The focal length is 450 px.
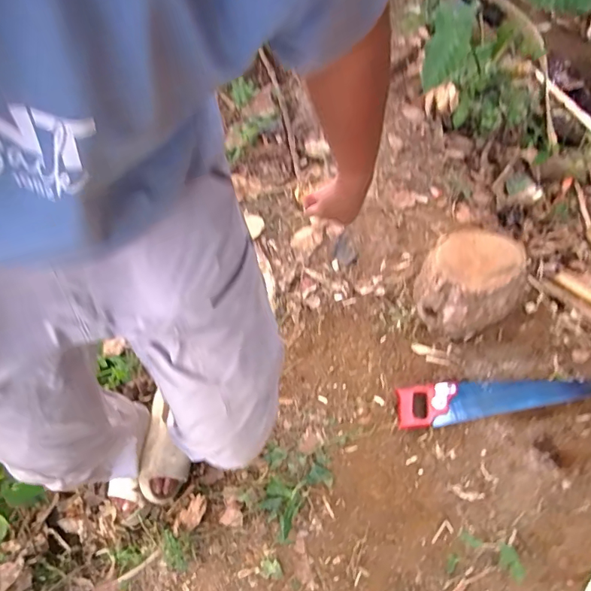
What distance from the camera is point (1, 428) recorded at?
0.534 meters

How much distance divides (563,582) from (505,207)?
3.588 ft

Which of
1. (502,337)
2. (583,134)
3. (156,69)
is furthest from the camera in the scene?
(583,134)

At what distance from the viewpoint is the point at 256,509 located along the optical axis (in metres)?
0.925

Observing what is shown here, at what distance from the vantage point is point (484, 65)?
170.7 cm

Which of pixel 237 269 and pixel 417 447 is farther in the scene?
pixel 417 447

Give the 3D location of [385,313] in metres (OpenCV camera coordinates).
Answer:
(0.220, 0.058, 1.141)

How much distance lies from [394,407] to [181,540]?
542 mm

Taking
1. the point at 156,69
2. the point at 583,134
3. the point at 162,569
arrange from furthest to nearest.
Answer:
the point at 583,134 → the point at 162,569 → the point at 156,69

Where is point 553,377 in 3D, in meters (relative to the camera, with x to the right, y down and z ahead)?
(0.566, 0.192, 1.013)

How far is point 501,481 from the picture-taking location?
85.3cm

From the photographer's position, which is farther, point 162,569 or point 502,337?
point 502,337

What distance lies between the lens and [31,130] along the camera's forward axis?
0.264 m

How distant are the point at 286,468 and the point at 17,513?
66.6cm

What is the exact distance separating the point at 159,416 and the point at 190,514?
0.777 feet

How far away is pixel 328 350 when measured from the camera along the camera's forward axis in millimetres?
1127

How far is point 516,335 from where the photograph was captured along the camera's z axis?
1067 mm

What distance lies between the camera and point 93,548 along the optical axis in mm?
947

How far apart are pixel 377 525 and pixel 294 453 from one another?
0.762 feet

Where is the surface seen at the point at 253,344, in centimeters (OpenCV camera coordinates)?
(-5.5, 6.8, 56.9)

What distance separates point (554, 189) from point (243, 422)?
1476mm

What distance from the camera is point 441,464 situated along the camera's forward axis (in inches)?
35.19

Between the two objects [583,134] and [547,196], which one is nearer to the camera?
[547,196]
